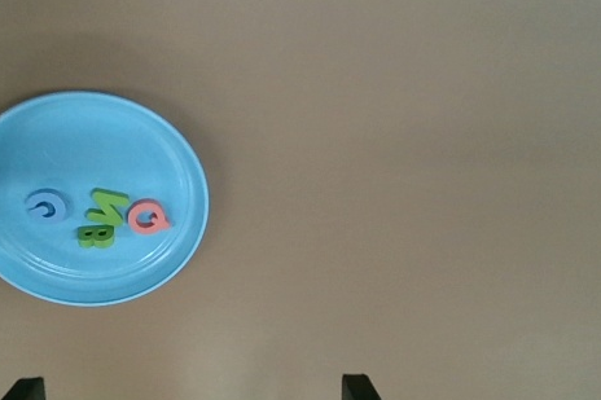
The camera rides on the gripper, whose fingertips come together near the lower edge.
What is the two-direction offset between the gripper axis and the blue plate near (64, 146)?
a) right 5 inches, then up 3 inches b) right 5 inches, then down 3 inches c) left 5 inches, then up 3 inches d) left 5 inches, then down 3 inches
c
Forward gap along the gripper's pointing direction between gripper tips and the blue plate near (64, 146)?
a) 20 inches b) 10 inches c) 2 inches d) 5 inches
b
